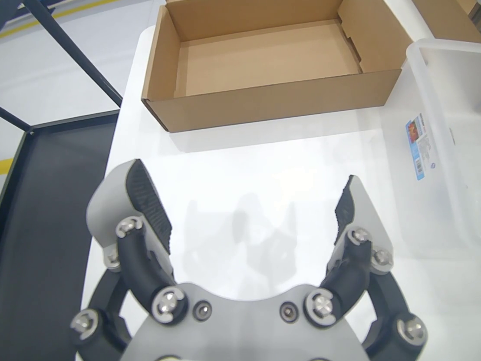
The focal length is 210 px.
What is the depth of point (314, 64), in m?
0.31
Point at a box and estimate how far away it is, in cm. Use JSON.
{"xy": [267, 28], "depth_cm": 35.9}
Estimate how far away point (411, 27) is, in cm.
32.5
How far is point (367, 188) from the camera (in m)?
0.23
